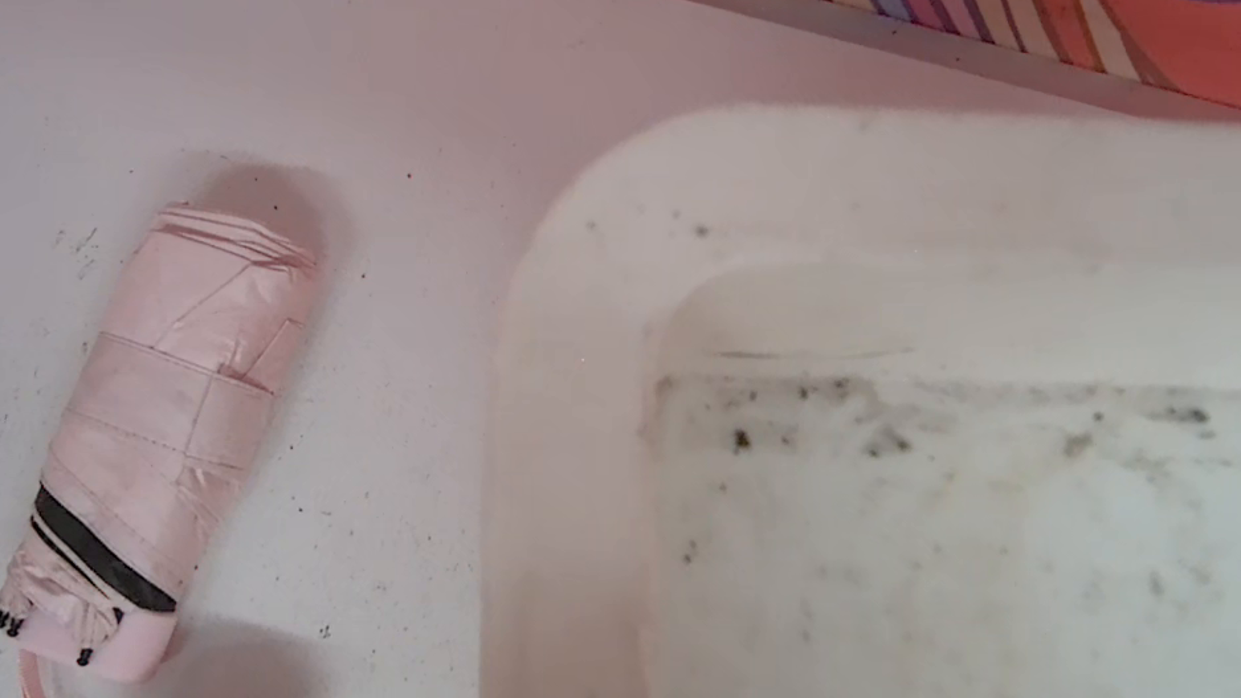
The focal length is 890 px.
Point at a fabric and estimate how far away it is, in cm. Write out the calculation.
Location: (203, 329)
Endpoints: (66, 405), (245, 478)
Size in pixels = √((245 - 66)² + (478 - 405)²) = 193 px
Actual size ≈ 6.6 cm
Distance = focal length × actual size / size in pixels = 890 × 6.6 / 193 = 30.4 cm
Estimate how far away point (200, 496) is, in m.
0.310
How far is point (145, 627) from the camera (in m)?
0.302
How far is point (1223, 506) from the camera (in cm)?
12.3
